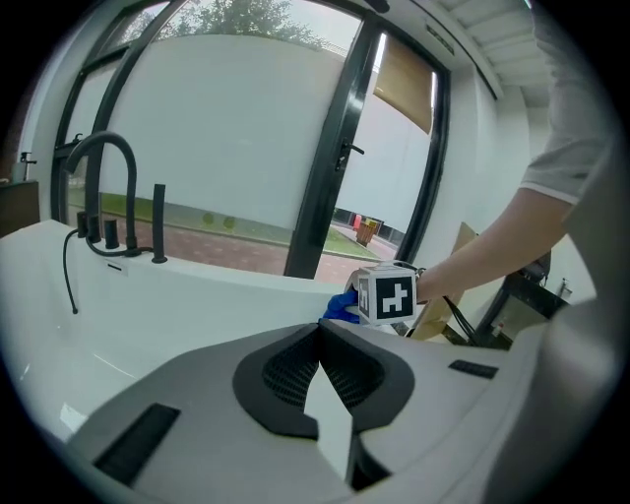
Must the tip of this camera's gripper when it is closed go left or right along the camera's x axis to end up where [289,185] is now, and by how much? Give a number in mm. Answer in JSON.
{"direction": "left", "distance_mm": 150}

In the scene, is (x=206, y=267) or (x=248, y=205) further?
(x=248, y=205)

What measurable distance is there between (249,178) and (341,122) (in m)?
0.588

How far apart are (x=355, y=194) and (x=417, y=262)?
0.732m

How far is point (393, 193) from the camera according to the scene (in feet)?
2.985

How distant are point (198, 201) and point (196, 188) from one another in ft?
0.232

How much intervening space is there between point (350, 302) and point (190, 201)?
923 millimetres

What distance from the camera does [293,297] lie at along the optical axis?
0.364 m

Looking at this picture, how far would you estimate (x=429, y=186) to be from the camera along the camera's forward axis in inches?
36.44

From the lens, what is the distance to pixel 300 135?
26.58 inches

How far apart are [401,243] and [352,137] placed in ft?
2.772

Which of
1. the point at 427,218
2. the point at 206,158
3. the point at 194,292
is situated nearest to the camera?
the point at 194,292

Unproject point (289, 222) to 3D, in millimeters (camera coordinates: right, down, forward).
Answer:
(-150, -170, 840)

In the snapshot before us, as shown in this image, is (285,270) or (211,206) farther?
(285,270)

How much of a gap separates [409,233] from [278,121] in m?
1.164

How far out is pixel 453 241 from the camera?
791mm

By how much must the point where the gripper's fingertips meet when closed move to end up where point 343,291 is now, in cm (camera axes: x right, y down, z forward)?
(7.2, 6.4, 31.3)

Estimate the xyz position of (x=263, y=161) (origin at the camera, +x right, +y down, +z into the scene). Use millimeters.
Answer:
(-275, -475, 683)

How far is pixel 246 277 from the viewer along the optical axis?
0.354 m

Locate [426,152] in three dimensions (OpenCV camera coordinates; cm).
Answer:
(85.3, -77.3, 85.1)

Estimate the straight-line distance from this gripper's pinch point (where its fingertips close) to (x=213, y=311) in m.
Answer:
0.338

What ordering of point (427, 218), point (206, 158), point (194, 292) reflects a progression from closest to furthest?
point (194, 292) < point (206, 158) < point (427, 218)

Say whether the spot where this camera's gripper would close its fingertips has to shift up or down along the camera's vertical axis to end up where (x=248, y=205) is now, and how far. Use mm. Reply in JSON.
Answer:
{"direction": "up", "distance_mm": 310}

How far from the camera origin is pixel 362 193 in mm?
862

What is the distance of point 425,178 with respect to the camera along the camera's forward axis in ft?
3.007

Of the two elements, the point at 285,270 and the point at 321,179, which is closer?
the point at 321,179

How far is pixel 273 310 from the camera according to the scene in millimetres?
353
